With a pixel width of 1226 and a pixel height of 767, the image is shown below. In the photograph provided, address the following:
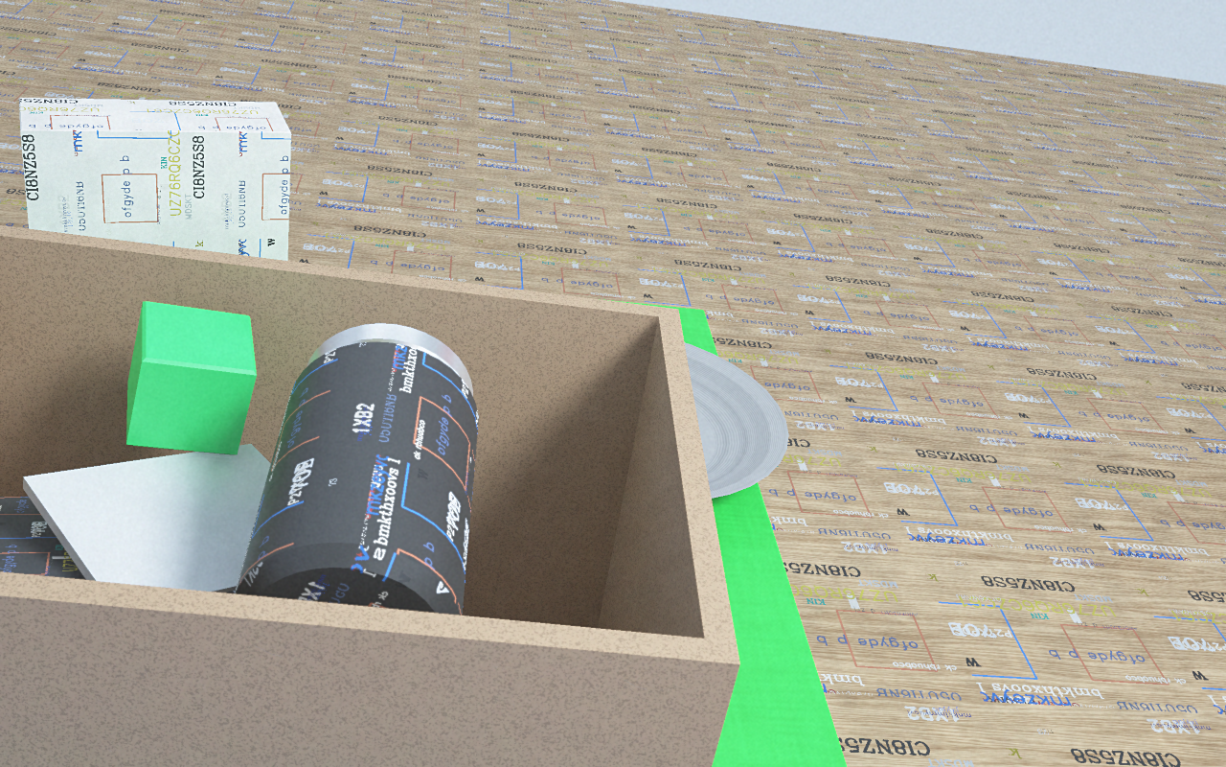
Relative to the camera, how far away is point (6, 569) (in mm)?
498

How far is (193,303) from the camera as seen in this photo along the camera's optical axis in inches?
24.47

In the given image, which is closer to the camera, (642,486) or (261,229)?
(642,486)

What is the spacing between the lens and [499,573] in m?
0.716

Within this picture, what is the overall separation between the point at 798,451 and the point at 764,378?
0.253 m

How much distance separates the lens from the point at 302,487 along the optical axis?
1.499ft

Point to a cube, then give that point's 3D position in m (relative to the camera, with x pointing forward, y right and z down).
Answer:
(190, 379), at (0.561, -0.190, -0.002)

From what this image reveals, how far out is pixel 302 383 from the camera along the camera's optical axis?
0.521 meters

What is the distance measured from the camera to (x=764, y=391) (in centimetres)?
98.5

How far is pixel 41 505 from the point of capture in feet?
1.716

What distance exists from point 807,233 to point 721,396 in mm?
2216

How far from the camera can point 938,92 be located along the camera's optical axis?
4.472 metres

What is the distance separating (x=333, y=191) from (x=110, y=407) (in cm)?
233.3

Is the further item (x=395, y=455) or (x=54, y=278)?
(x=54, y=278)

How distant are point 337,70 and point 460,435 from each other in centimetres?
335.9

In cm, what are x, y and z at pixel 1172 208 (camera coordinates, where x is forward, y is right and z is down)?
(375.9, 168.3, -52.5)

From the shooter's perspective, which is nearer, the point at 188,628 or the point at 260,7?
the point at 188,628

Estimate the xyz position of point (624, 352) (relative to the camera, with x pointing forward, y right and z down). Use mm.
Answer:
(644, 6, -16)
